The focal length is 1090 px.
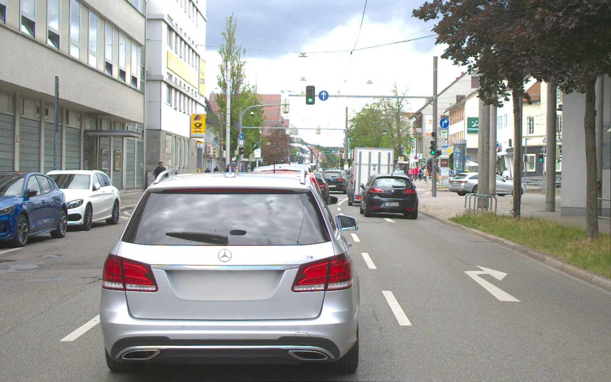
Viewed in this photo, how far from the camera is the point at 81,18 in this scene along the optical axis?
1605 inches

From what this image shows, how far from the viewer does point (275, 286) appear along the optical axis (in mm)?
6987

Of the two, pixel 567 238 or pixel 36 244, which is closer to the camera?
pixel 36 244

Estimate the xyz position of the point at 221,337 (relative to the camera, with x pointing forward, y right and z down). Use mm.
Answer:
(6869, -513, 938)

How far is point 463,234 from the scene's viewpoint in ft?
88.8

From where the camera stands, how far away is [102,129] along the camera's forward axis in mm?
49591

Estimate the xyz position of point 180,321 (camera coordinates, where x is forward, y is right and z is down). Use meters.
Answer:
(6.95, -0.78, 0.85)

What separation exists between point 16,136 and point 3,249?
15798 mm

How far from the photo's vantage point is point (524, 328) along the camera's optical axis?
10797 mm

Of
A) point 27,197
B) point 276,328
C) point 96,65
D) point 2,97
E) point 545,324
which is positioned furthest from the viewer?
point 96,65

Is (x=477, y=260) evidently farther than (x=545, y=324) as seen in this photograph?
Yes

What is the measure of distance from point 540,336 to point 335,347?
13.6ft

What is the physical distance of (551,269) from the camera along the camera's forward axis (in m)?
17.8

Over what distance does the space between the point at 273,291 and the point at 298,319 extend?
235mm

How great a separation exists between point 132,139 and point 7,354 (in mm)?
48132

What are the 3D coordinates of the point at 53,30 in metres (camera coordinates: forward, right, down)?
(36.70, -8.42, -5.23)

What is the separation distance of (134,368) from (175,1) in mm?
59839

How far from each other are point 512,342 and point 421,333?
85 centimetres

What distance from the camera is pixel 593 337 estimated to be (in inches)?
413

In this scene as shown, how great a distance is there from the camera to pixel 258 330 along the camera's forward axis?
6883mm

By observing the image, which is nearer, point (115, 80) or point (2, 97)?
point (2, 97)

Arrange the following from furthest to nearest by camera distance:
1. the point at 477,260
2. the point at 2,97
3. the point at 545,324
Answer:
the point at 2,97 → the point at 477,260 → the point at 545,324

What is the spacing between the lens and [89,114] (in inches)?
1821
